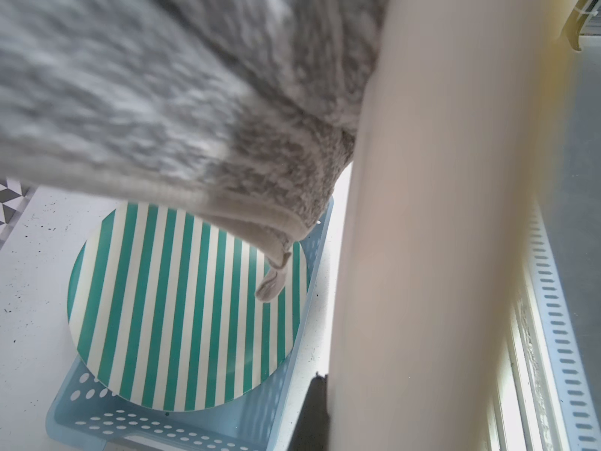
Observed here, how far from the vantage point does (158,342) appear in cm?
28.4

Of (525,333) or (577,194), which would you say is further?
(577,194)

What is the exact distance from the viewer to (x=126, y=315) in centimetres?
28.3

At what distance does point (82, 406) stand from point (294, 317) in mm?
229

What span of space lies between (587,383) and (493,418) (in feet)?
0.411

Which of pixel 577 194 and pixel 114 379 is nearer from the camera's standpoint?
pixel 114 379

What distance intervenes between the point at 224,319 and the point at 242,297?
0.103 feet

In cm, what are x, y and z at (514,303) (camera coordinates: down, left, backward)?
(9.6, -28.2, -31.0)

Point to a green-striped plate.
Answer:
(180, 312)

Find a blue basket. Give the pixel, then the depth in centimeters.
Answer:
(95, 422), 26.1 centimeters

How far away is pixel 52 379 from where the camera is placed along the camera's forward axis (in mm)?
341

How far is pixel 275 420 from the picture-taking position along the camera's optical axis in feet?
0.950

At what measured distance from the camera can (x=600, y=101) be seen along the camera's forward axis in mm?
429

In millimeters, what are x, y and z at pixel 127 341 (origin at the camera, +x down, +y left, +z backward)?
(117, 183, -277)

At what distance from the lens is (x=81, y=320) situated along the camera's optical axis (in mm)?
267

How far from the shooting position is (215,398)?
0.279 meters

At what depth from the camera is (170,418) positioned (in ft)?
0.982

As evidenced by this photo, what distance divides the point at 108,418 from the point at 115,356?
0.065 metres
